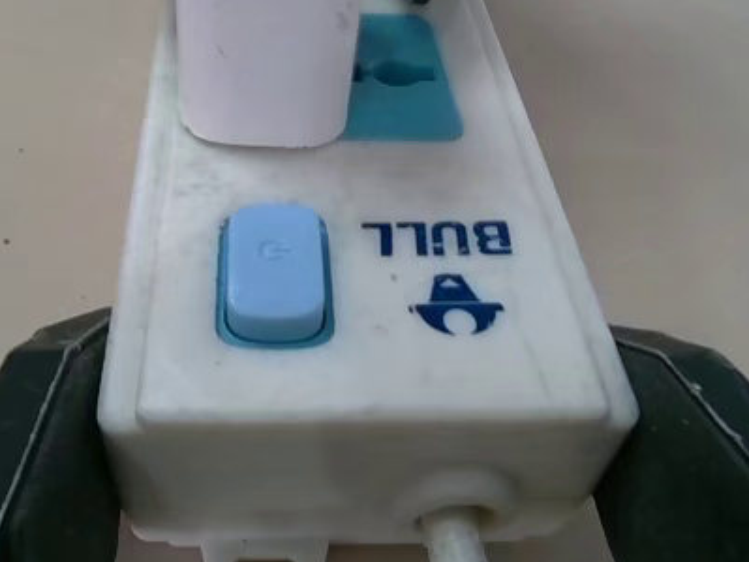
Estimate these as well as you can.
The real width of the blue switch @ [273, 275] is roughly 1.2 cm.
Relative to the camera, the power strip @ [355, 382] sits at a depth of 7.5 cm.
